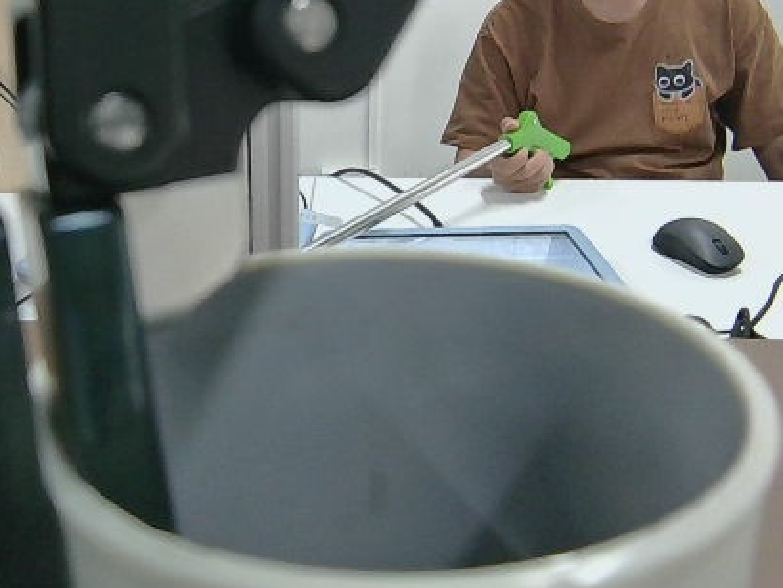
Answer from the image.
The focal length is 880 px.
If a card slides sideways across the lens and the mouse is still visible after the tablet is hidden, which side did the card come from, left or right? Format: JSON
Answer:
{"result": "left"}
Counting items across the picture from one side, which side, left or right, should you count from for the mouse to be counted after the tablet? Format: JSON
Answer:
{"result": "left"}
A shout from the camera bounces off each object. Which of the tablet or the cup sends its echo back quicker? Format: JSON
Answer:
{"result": "the cup"}
